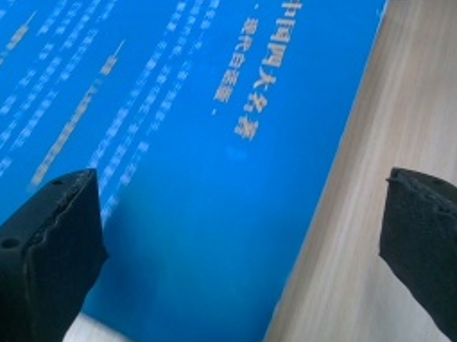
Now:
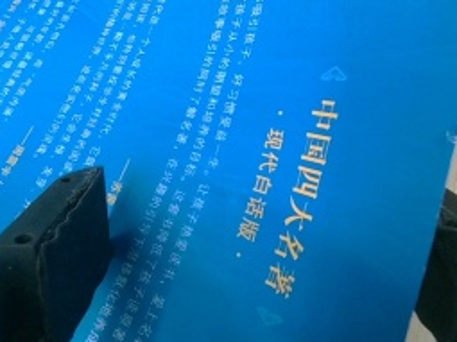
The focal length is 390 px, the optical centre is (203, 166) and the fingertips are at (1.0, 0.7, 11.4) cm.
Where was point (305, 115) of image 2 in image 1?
[276, 7]
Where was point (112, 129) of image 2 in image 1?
[109, 16]
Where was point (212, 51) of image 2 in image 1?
out of view
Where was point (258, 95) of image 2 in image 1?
out of view
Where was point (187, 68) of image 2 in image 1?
out of view
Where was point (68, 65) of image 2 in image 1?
out of view
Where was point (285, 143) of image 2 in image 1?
[258, 28]
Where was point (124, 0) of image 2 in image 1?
out of view
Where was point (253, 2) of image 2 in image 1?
out of view
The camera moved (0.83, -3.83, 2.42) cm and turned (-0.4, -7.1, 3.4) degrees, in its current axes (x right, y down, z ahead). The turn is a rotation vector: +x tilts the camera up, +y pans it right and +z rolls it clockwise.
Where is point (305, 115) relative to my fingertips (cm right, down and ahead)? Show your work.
In image 1: (276, 7)
Lens distortion: small
With the camera's turn undone = (276, 7) rotated by (0.4, 7.1, -3.4) degrees = (318, -7)
Shift in y = -7 - 115 = -122 px
Pixels from centre = -7 - 166 = -173 px
Depth = (focal length * move down - pixels from centre * move ahead) / shift = (390 * (-3.83) - (-173) * 2.42) / (-122) = (-1493.7 - (-418.66)) / (-122) = -1075.04 / (-122) = 8.8 cm
Right of the camera = (x - centre x) * depth / focal length = (305 - 203) * 8.8 / 390 = 2.3 cm
Down from the camera = (y - centre y) * depth / focal length = (115 - 166) * 8.8 / 390 = -1.2 cm
Offset = (right, down, depth) - fingertips = (2.3, -1.2, 8.8) - (1.0, 0.7, 11.4) = (1.3, -1.9, -2.6) cm
Between the fingers? no
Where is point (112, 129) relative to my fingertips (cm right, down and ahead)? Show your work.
In image 1: (109, 16)
Lens distortion: small
With the camera's turn undone = (109, 16) rotated by (0.4, 7.1, -3.4) degrees = (150, 21)
Shift in y = 21 - 129 = -108 px
Pixels from centre = 21 - 166 = -145 px
Depth = (focal length * move down - pixels from centre * move ahead) / shift = (390 * (-3.83) - (-145) * 2.42) / (-108) = (-1493.7 - (-350.9)) / (-108) = -1142.8 / (-108) = 10.6 cm
Right of the camera = (x - centre x) * depth / focal length = (112 - 203) * 10.6 / 390 = -2.5 cm
Down from the camera = (y - centre y) * depth / focal length = (129 - 166) * 10.6 / 390 = -1.0 cm
Offset = (right, down, depth) - fingertips = (-2.5, -1.0, 10.6) - (1.0, 0.7, 11.4) = (-3.5, -1.7, -0.8) cm
Between the fingers? no
